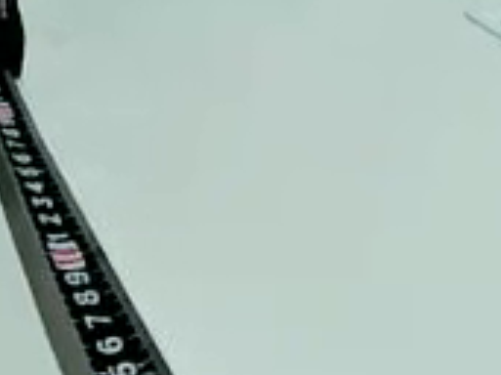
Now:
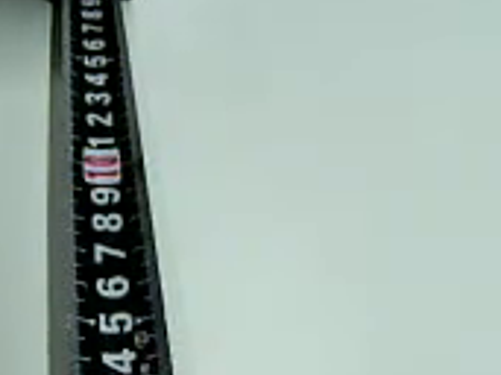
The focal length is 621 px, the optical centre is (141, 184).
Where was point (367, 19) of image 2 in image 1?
[215, 52]
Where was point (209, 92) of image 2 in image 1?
[105, 136]
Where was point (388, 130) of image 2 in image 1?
[254, 131]
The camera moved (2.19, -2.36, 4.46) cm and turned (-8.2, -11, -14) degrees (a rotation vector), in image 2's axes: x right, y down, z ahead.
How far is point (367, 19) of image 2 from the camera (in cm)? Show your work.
Same point in image 1: (215, 52)
Lens distortion: too large to triangulate
Depth ≈ 26.7 cm
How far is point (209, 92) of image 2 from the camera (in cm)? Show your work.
Same point in image 1: (105, 136)
Lens distortion: small
Corrected for the turn = (105, 136) rotated by (8.2, 11, 14) degrees = (249, 52)
Parallax in x = 249 − 209 = 40 px
Pixels from centre = 249 − 141 = 108 px
Depth = (focal length × move right − pixels from centre × move ahead) / parallax = (621 × 2.19 − 108 × 4.46) / 40 = (1359.99 − 481.68) / 40 = 878.31 / 40 = 22.0 cm
